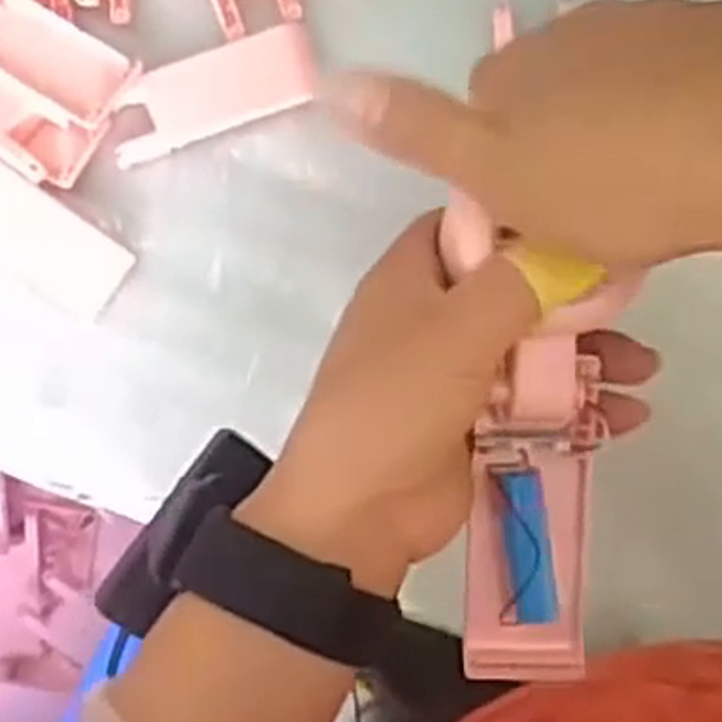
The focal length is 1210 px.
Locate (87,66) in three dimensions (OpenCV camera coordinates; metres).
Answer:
(-0.128, -0.138, 0.563)

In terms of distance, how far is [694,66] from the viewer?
305mm

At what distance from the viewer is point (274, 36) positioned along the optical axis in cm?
57.1

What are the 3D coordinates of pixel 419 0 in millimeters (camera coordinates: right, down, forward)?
(28, -172, 578)

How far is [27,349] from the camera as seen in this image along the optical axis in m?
0.56

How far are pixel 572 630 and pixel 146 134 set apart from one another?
1.033 feet

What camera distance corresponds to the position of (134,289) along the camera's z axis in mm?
566

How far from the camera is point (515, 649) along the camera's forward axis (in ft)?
1.29

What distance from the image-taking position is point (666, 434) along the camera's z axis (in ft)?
1.71

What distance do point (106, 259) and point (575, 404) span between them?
271 mm

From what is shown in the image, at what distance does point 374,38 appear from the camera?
58.1 cm

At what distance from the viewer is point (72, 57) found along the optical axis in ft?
1.86

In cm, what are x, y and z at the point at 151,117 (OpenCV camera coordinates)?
(-10.0, -11.6, 57.6)

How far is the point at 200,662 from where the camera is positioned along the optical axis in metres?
0.34

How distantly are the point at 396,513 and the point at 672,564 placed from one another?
0.735 ft
